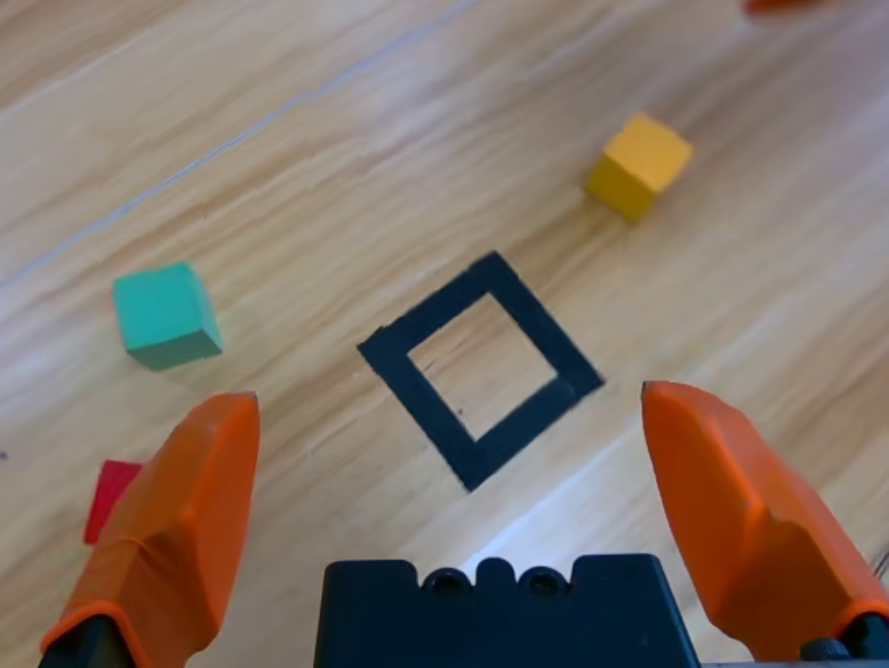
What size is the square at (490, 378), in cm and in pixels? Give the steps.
Real size ≈ 10.0 cm
Edges: (427, 299), (537, 436)
Size in the image = √((537 - 427)² + (436 - 299)²) = 176 px
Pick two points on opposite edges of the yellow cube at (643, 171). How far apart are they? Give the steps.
Real size ≈ 4.1 cm
Edges: (608, 144), (666, 188)
Size in the image = √((666 - 608)² + (188 - 144)²) = 73 px
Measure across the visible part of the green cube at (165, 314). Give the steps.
Real size ≈ 5.2 cm
Edges: (154, 270), (178, 364)
Size in the image = √((178 - 154)² + (364 - 270)²) = 97 px
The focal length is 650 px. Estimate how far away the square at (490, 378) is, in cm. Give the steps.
Distance = focal length · real size / size in the image = 650 · 10.0 / 176 = 36.9 cm
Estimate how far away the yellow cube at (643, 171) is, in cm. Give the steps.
Distance = focal length · real size / size in the image = 650 · 4.1 / 73 = 36.5 cm
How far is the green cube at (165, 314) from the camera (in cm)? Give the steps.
Distance = focal length · real size / size in the image = 650 · 5.2 / 97 = 34.8 cm
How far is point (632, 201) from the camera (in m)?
0.379
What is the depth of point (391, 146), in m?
0.402
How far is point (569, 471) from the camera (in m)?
0.354
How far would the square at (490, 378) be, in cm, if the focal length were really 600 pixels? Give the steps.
Distance = focal length · real size / size in the image = 600 · 10.0 / 176 = 34.1 cm
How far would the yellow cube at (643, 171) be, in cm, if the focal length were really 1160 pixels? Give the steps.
Distance = focal length · real size / size in the image = 1160 · 4.1 / 73 = 65.2 cm
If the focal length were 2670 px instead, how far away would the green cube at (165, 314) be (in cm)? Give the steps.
Distance = focal length · real size / size in the image = 2670 · 5.2 / 97 = 143.1 cm
